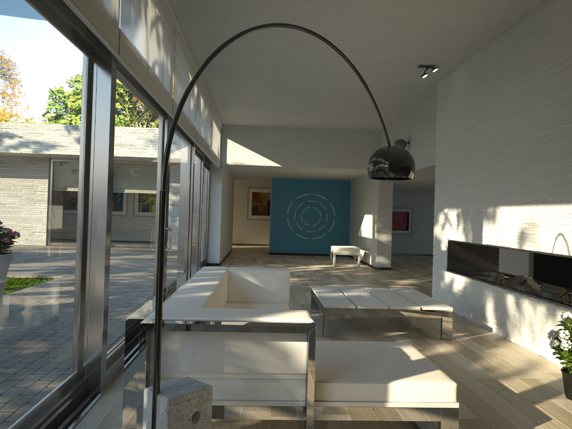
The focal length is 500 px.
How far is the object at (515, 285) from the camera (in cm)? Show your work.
Endpoints: (507, 284), (527, 286)
True size ≈ 20.5 cm
Size in pixels = √((527 − 507)² + (286 − 284)²) = 20 px
Distance from the camera = focal length × true size / size in pixels = 500 × 20.5 / 20 = 512.5 cm
